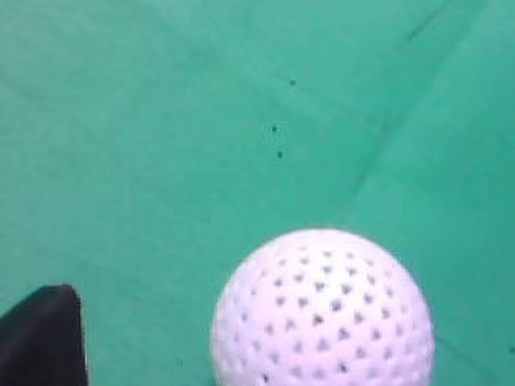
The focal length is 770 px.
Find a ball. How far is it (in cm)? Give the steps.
Position in the image: (325, 345)
Edge pixels: (211, 347), (433, 347)
Size in pixels = 433 - 211 = 222 px
True size: about 3.8 cm
Depth = focal length * true size / size in pixels = 770 * 3.8 / 222 = 13.2 cm
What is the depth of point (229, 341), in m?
0.13
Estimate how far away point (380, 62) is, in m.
0.17
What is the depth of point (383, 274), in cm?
13.1
